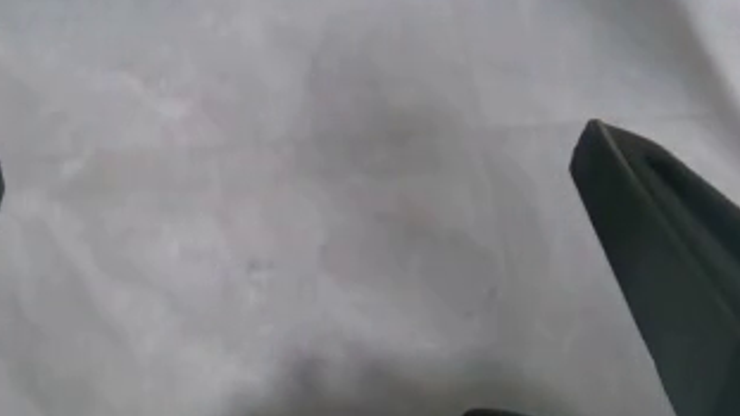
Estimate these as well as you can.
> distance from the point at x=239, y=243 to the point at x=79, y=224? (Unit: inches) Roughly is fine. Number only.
6
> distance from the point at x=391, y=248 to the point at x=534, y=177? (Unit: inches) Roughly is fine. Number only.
7
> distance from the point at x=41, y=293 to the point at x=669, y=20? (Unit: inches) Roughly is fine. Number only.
30
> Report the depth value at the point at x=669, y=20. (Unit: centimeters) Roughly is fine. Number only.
95
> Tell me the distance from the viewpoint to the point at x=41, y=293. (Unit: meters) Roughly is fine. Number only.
0.72
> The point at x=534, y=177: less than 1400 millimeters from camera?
yes
